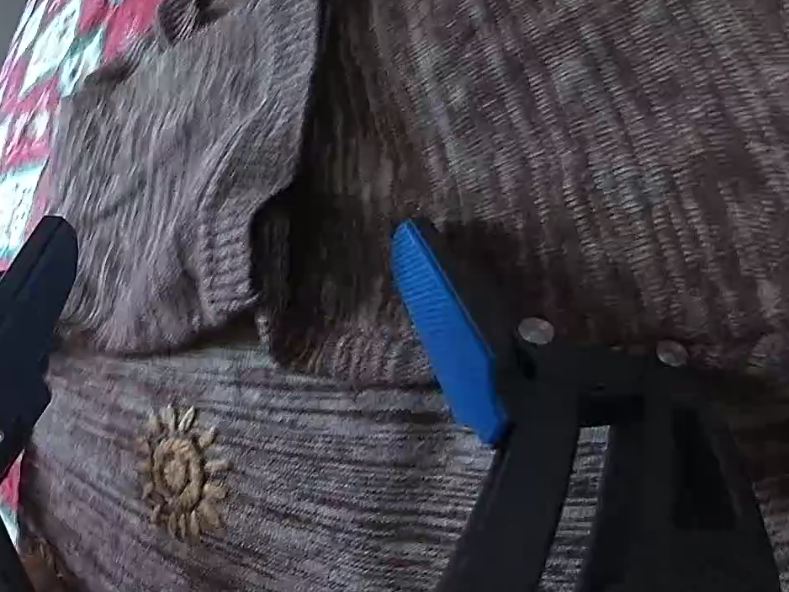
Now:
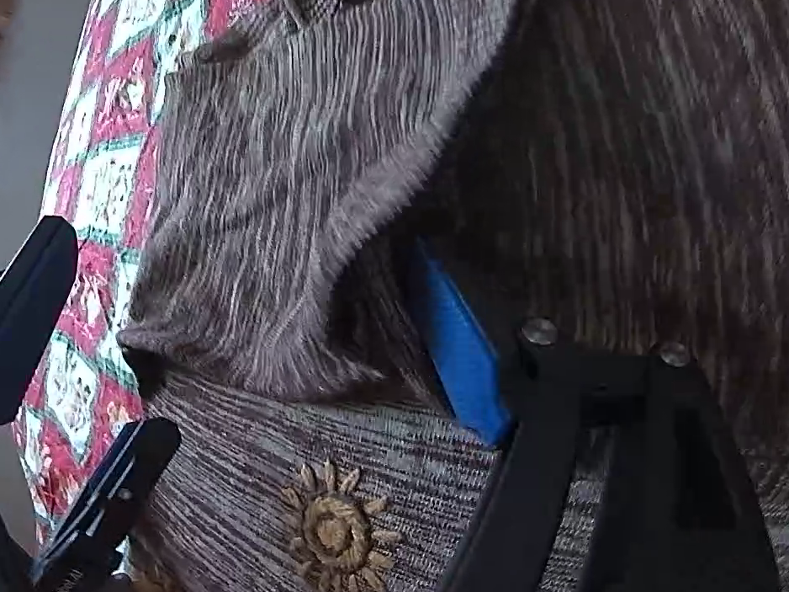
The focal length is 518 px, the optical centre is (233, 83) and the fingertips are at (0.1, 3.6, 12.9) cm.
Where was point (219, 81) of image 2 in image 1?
[103, 99]
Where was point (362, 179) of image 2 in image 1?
[197, 161]
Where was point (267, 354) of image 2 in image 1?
[123, 318]
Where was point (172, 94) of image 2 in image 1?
[66, 113]
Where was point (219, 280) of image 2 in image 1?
[90, 263]
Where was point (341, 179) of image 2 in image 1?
[183, 163]
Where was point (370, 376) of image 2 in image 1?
[207, 326]
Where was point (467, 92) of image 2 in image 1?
[276, 84]
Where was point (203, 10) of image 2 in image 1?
[100, 46]
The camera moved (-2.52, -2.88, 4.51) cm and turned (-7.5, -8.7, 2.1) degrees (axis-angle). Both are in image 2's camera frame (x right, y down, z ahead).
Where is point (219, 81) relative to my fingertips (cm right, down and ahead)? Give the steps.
In image 1: (103, 99)
Lens distortion: small
With the camera's turn undone = (103, 99) rotated by (7.5, 8.7, -2.1) degrees = (183, 35)
Disparity in y = 35 - 81 = -46 px
Pixels from centre = 35 - 83 = -48 px
Depth = (focal length · move down - pixels from centre · move ahead) / disparity = (518 · (-2.88) - (-48) · 4.51) / (-46) = (-1491.84 - (-216.48)) / (-46) = -1275.36 / (-46) = 27.7 cm
Right of the camera = (x - centre x) · depth / focal length = (219 - 233) · 27.7 / 518 = -0.7 cm
Down from the camera = (y - centre y) · depth / focal length = (81 - 83) · 27.7 / 518 = -0.1 cm
From the fingertips = (right, down, depth) - fingertips = (-0.7, -0.1, 27.7) - (0.1, 3.6, 12.9) = (-0.8, -3.7, 14.8) cm
Between the fingers? no
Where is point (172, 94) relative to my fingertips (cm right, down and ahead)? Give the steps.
In image 1: (66, 113)
Lens distortion: small
With the camera's turn undone = (66, 113) rotated by (7.5, 8.7, -2.1) degrees = (149, 50)
Disparity in y = 50 - 94 = -44 px
Pixels from centre = 50 - 83 = -33 px
Depth = (focal length · move down - pixels from centre · move ahead) / disparity = (518 · (-2.88) - (-33) · 4.51) / (-44) = (-1491.84 - (-148.83)) / (-44) = -1343.01 / (-44) = 30.5 cm
Right of the camera = (x - centre x) · depth / focal length = (172 - 233) · 30.5 / 518 = -3.6 cm
Down from the camera = (y - centre y) · depth / focal length = (94 - 83) · 30.5 / 518 = 0.6 cm
From the fingertips = (right, down, depth) - fingertips = (-3.6, 0.6, 30.5) - (0.1, 3.6, 12.9) = (-3.7, -3.0, 17.6) cm
Between the fingers? no
